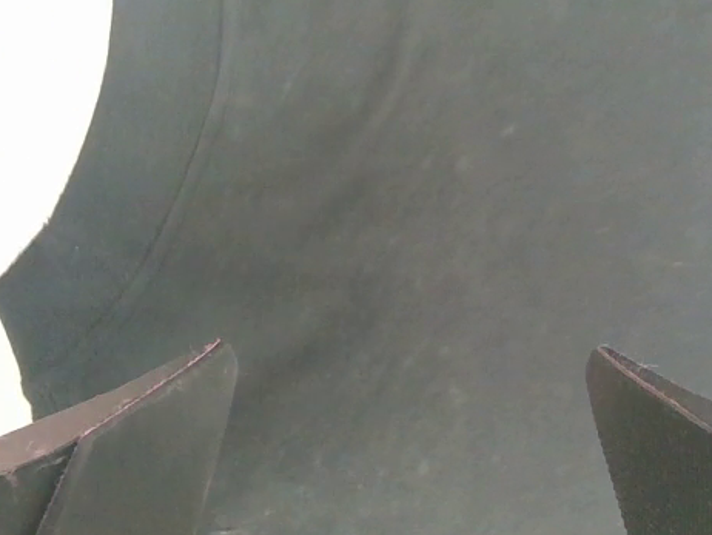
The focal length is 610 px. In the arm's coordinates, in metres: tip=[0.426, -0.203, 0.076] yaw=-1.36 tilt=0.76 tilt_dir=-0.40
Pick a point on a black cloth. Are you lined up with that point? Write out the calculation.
Black cloth: pixel (418, 156)
Where the gripper would land if lowered straight down: (322, 296)
Error right in the picture: about 0.034 m
Error up in the picture: about 0.045 m
Picture right, in the arm's axes = (cos(yaw), sin(yaw)) = (cos(-1.36), sin(-1.36)) = (0.209, -0.978)
Picture up, in the arm's axes = (-sin(yaw), cos(yaw)) = (0.978, 0.209)
Move = error right * picture right + error up * picture up = 0.034 * (0.209, -0.978) + 0.045 * (0.978, 0.209) = (0.051, -0.024) m
Target = tip + move = (0.426, -0.203) + (0.051, -0.024) = (0.477, -0.227) m
Length of the move = sqrt(0.051^2 + (-0.024)^2) = 0.056 m
Lined up (within 0.02 m)? 0.056 >= 0.02, so no
